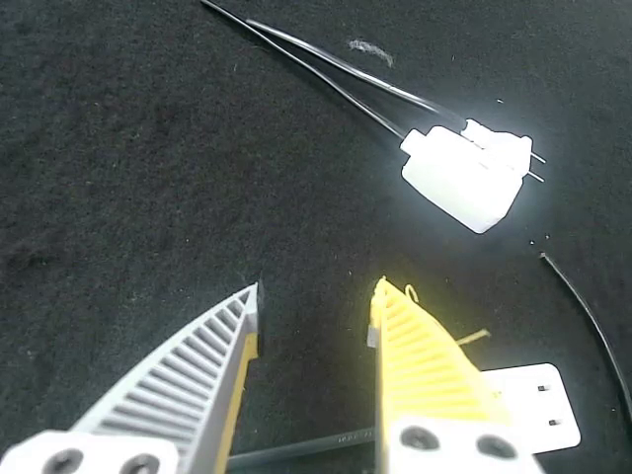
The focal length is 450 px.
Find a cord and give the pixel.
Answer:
[297,453]

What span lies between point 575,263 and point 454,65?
12.4cm

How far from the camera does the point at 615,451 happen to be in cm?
18.2

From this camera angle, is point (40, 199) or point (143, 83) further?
point (143, 83)

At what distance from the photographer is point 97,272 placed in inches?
6.57

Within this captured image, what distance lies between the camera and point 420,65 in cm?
25.0

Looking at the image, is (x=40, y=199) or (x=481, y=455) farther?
(x=40, y=199)

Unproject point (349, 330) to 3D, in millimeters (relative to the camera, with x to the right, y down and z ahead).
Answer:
(18, 39, 178)

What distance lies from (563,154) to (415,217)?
10.3 cm

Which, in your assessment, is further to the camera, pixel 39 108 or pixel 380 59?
pixel 380 59

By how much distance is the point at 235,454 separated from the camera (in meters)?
0.15

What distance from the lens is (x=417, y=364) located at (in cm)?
10.4

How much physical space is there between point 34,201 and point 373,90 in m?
0.16

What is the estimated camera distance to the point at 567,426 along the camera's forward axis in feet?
0.51

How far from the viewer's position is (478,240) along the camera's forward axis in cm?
20.9

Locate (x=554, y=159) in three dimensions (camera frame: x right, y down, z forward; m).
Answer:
(0.133, -0.039, 0.241)

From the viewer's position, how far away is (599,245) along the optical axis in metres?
0.22
